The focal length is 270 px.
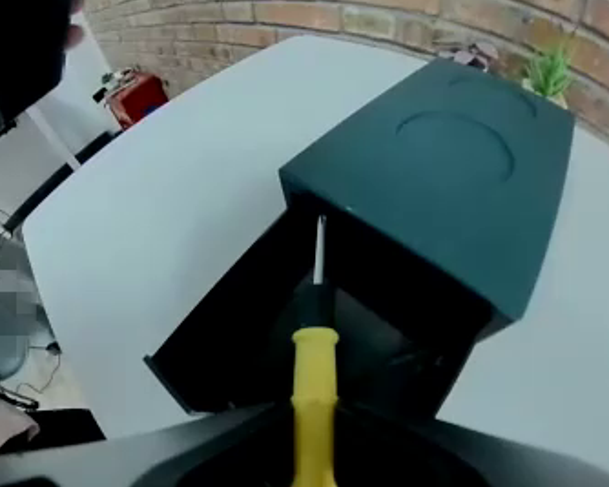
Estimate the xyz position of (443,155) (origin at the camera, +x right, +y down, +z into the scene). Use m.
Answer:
(0.085, -0.055, 0.155)

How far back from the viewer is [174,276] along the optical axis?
0.206 m

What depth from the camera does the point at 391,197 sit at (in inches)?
5.56

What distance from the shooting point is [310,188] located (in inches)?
6.00

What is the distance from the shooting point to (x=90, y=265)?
224mm

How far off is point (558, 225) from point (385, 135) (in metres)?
0.185

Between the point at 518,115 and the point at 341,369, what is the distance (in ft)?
0.762

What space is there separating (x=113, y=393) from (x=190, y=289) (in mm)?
95

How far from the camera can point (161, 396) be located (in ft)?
0.509

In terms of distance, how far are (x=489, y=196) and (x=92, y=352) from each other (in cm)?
29.4

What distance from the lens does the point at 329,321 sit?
0.398 feet

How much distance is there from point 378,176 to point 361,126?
0.049 meters

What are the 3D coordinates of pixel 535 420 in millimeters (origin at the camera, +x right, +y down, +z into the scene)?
(144, 109, 119)

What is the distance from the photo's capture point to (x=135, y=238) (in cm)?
23.4

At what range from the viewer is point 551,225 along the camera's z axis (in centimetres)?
11.9

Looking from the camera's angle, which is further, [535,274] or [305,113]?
[305,113]

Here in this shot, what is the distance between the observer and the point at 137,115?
3.624ft

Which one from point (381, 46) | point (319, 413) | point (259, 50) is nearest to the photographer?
point (319, 413)

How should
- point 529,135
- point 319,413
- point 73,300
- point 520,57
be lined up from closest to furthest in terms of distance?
1. point 319,413
2. point 529,135
3. point 73,300
4. point 520,57

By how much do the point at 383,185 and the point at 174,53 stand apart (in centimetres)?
108.0

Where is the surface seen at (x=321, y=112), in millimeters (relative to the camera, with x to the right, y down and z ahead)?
(19, -154, 309)

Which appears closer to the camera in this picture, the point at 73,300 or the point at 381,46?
the point at 73,300

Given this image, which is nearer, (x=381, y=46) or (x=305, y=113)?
(x=305, y=113)
